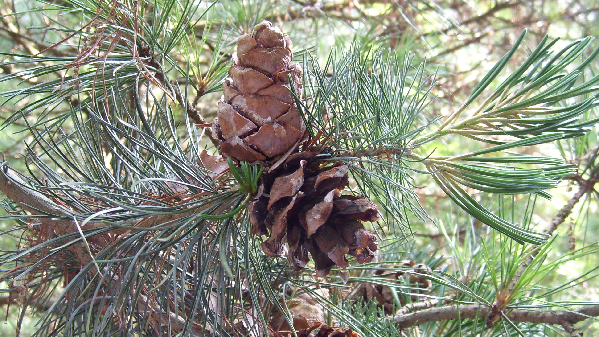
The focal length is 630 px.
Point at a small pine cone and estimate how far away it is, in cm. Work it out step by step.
Pixel: (259, 98)
Opposite edges: (252, 162), (269, 23)
Span in the image = √((269 - 252)² + (162 - 23)²) = 140 px
True span ≈ 6.2 cm
Distance = focal length × true span / span in the image = 630 × 6.2 / 140 = 27.9 cm
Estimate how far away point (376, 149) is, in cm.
28.3
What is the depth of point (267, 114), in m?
0.278
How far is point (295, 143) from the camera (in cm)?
28.2
